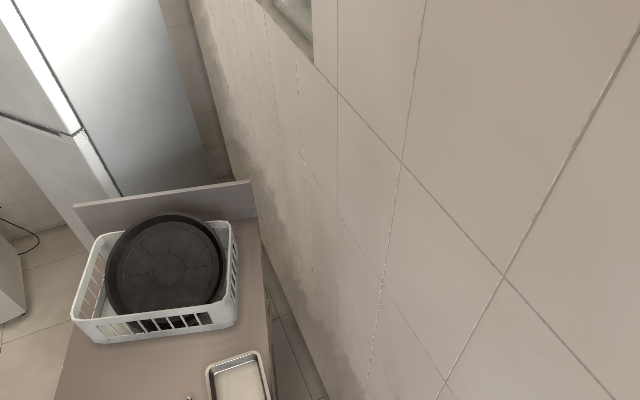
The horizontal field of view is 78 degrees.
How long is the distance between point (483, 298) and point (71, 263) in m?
2.873

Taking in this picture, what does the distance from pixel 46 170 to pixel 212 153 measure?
4.052ft

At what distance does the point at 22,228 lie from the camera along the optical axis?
2655 mm

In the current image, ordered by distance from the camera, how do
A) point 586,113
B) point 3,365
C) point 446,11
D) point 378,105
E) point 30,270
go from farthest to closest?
1. point 30,270
2. point 3,365
3. point 378,105
4. point 446,11
5. point 586,113

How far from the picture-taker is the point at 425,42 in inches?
15.83

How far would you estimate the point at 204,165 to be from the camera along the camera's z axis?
7.652ft

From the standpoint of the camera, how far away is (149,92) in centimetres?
180.2

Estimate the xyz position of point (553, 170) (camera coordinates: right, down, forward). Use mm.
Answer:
(179, -23, 306)

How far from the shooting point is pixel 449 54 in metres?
0.374

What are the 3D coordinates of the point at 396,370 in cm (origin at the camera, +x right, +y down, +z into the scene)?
(16.0, 35.7, 83.5)

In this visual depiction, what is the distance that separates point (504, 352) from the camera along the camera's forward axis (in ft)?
1.462

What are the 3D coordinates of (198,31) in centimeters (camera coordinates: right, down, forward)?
(-69.3, -96.1, 227.4)

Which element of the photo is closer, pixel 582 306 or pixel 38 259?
pixel 582 306

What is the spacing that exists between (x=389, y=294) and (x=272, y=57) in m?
0.617

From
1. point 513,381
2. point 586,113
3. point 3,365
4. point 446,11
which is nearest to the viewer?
point 586,113

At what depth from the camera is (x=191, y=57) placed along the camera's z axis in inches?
97.02

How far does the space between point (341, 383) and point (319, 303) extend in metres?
0.362

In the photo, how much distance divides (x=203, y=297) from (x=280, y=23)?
3.230 ft

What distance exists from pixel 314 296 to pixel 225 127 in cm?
150.0

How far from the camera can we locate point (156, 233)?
4.876 ft

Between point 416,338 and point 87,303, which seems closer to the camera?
point 416,338

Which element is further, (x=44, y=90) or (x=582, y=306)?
(x=44, y=90)

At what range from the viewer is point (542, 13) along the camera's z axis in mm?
274
